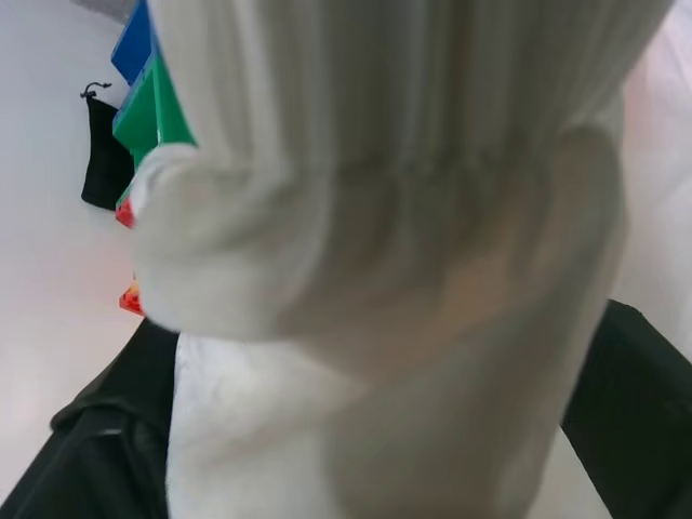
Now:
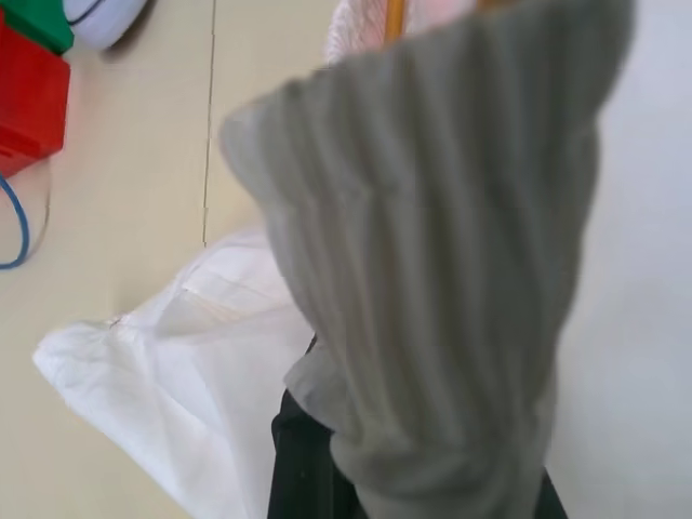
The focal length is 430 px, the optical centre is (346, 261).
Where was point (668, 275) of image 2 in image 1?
out of view
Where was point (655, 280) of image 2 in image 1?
out of view
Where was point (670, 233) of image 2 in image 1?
out of view
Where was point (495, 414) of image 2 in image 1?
on the gripper
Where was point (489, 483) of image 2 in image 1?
on the gripper
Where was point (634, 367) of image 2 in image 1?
out of view
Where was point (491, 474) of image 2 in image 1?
on the gripper
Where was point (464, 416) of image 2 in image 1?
on the gripper
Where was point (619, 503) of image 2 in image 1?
out of view
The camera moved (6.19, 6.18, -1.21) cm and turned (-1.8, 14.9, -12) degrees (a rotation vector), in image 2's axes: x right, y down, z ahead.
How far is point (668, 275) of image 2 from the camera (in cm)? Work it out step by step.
Match in image 1: out of view, so can't triangulate
Depth by eye ≈ 14.1 cm
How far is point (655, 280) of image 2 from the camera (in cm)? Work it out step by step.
Match in image 1: out of view, so can't triangulate
Depth by eye ≈ 14.2 cm
